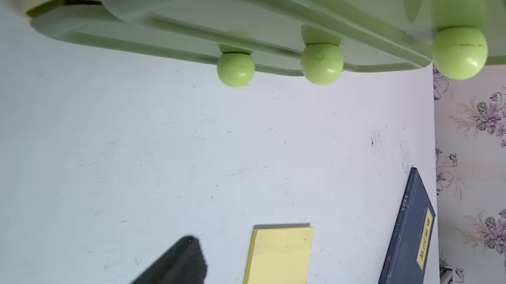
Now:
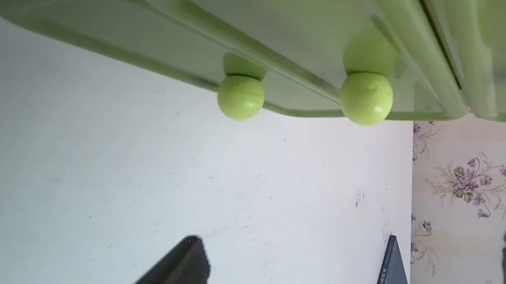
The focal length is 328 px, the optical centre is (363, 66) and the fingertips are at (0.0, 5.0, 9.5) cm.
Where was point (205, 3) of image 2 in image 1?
[174, 16]
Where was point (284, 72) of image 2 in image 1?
[256, 50]
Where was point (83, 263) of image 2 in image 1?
[141, 196]
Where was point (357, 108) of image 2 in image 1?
[312, 71]
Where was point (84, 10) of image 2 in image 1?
[101, 28]
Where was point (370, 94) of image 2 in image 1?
[320, 61]
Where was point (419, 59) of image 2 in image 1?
[348, 33]
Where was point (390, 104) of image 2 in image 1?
[340, 65]
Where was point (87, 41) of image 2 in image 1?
[110, 43]
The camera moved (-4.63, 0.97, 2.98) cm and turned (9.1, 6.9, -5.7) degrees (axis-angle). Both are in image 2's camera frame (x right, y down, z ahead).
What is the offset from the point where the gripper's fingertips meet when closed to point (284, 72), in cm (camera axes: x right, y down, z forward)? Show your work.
In image 1: (256, 50)
Lens distortion: small
With the camera's turn undone = (256, 50) rotated by (-9.1, -6.9, 5.7) degrees = (210, 90)
Shift in x = 210 − 284 = -74 px
Pixels from centre = 210 − 363 = -153 px
Depth = (focal length × move right − pixels from centre × move ahead) ÷ shift = (328 × (-4.63) − (-153) × 2.98) ÷ (-74) = (-1518.64 − (-455.94)) ÷ (-74) = -1062.7 ÷ (-74) = 14.4 cm
Right of the camera = (x − centre x) × depth ÷ focal length = (284 − 363) × 14.4 ÷ 328 = -3.5 cm
Down from the camera = (y − centre y) × depth ÷ focal length = (72 − 66) × 14.4 ÷ 328 = 0.3 cm
Offset = (right, down, depth) − fingertips = (-3.5, 0.3, 14.4) − (0.0, 5.0, 9.5) = (-3.5, -4.7, 4.9) cm
If I closed now, would that point be between the fingertips? no
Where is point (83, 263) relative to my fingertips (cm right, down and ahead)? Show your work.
In image 1: (141, 196)
Lens distortion: small, but non-square pixels can throw off triangulation
Estimated depth ≈ 14.1 cm
Right of the camera ≈ -12.1 cm
Down from the camera ≈ 8.0 cm
Offset = (right, down, depth) − fingertips = (-12.1, 8.0, 14.1) − (0.0, 5.0, 9.5) = (-12.1, 3.0, 4.6) cm
If I closed now, would that point be between the fingertips? no
